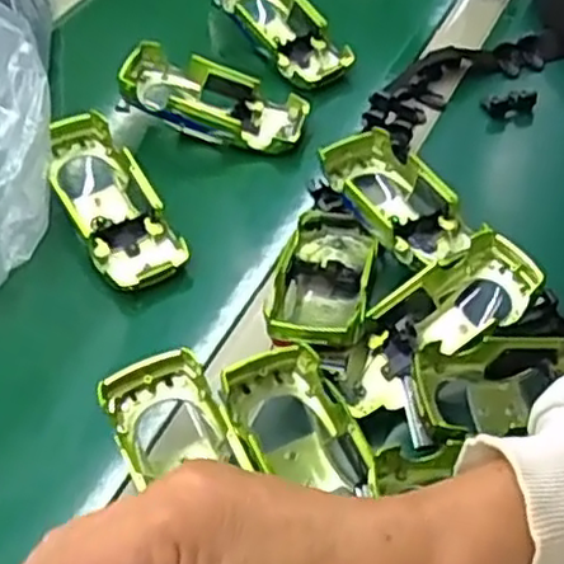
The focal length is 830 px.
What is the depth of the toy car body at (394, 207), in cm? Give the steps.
Edge pixels: (346, 138), (452, 257)
True size ≈ 10.3 cm
Apparent size = √((452 - 346)² + (257 - 138)²) = 159 px
Depth = focal length · true size / apparent size = 830 · 10.3 / 159 = 53.8 cm
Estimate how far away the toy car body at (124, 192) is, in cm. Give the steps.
Edge pixels: (61, 119), (158, 283)
True size ≈ 12.4 cm
Apparent size = √((158 - 61)² + (283 - 119)²) = 191 px
Depth = focal length · true size / apparent size = 830 · 12.4 / 191 = 53.9 cm
